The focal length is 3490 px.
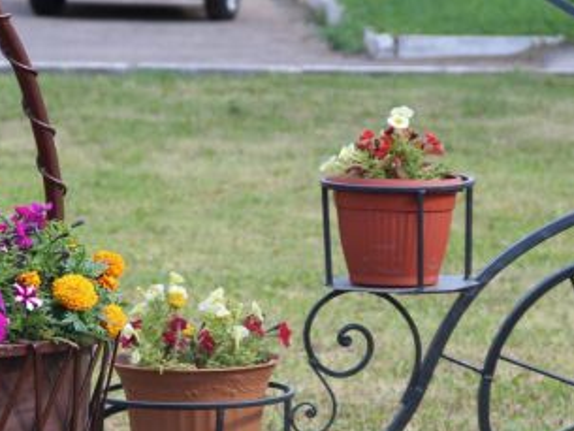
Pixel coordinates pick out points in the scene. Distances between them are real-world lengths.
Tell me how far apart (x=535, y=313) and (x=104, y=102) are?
325 inches

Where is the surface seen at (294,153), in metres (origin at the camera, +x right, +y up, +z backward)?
(0.04, 0.32, -17.83)

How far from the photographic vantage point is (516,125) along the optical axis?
19.3 m

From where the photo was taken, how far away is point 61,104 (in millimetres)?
19888

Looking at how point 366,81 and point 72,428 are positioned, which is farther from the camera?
point 366,81

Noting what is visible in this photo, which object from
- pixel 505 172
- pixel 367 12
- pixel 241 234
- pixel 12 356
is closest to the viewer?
pixel 12 356

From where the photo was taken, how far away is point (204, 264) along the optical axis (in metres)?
13.2

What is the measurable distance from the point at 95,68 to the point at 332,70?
1546mm

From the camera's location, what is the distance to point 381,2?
92.3ft

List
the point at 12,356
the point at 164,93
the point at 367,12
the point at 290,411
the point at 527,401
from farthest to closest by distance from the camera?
the point at 367,12 → the point at 164,93 → the point at 527,401 → the point at 290,411 → the point at 12,356

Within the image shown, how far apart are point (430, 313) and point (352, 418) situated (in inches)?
98.2

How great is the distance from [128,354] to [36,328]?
1.71m

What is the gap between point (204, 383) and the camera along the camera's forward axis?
7619 millimetres

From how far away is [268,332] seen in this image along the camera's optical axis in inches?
314

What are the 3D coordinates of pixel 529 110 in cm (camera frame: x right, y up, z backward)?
(140, 61, -2018)

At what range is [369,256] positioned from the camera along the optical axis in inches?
299

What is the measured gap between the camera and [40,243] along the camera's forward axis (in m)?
6.42

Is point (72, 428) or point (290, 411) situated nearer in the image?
point (72, 428)

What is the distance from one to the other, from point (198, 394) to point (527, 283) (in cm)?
557

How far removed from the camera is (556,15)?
26365mm

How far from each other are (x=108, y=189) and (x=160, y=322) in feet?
26.3

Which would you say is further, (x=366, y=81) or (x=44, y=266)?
(x=366, y=81)

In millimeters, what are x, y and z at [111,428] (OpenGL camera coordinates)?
(-497, -604, -9895)
